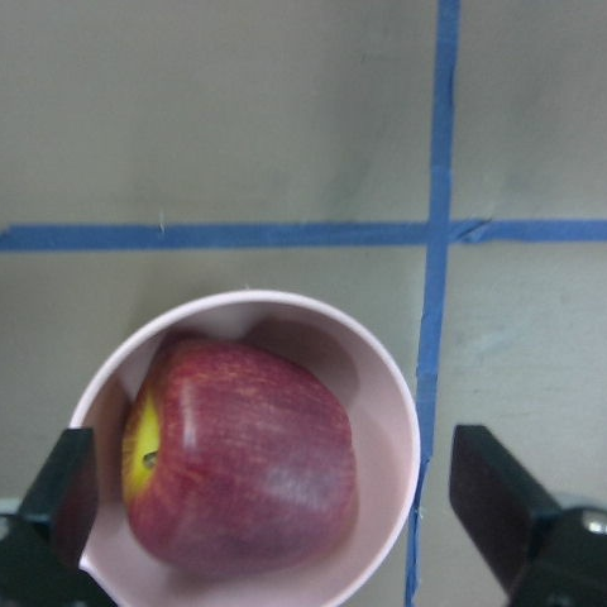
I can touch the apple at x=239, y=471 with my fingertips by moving 0.9 cm left, 1.3 cm down and 1.1 cm forward.
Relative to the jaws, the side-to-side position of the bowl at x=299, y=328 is 1.2 cm right.
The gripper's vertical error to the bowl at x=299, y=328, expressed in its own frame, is 1.9 cm up.
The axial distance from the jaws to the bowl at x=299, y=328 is 5.3 cm.
